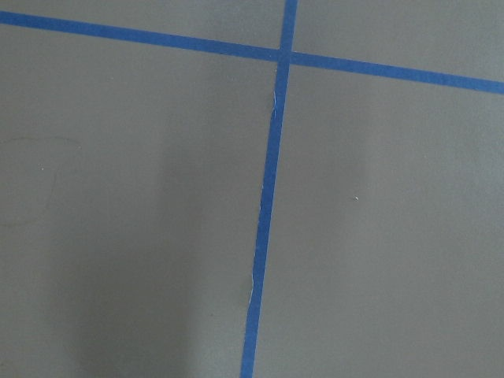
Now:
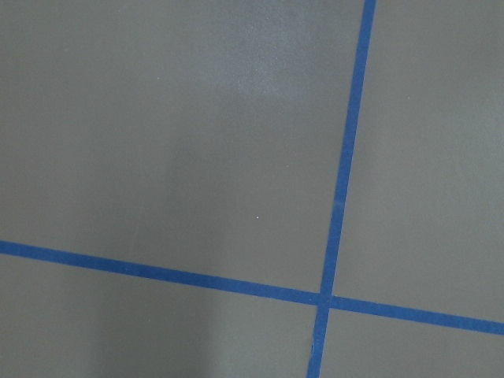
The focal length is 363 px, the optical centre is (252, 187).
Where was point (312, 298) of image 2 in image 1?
[272, 54]
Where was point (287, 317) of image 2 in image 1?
[248, 73]
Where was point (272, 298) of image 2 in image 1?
[232, 55]
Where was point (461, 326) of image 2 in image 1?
[418, 79]
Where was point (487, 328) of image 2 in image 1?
[444, 82]
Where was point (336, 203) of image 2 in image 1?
out of view
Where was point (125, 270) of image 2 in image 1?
[85, 30]
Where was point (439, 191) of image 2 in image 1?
out of view
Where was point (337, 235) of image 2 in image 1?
out of view
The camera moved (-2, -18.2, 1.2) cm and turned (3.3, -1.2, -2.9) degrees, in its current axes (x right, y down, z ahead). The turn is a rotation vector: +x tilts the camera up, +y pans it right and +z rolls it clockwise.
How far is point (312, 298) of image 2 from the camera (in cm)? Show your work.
Same point in image 1: (272, 54)
Lens distortion: small
With the camera's turn undone = (272, 54) rotated by (-3.3, 1.2, 2.9) degrees = (285, 78)
Parallax in y = 78 - 298 = -220 px
Pixels from centre = 78 - 187 = -109 px
Depth = (focal length * move down - pixels from centre * move ahead) / parallax = (363 * (-18.2) - (-109) * 1.2) / (-220) = (-6606.6 - (-130.8)) / (-220) = -6475.8 / (-220) = 29.4 cm
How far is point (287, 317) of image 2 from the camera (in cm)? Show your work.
Same point in image 1: (248, 73)
Lens distortion: small
With the camera's turn undone = (248, 73) rotated by (-3.3, 1.2, 2.9) degrees = (261, 96)
Parallax in y = 96 - 317 = -221 px
Pixels from centre = 96 - 187 = -91 px
Depth = (focal length * move down - pixels from centre * move ahead) / parallax = (363 * (-18.2) - (-91) * 1.2) / (-221) = (-6606.6 - (-109.2)) / (-221) = -6497.4 / (-221) = 29.4 cm
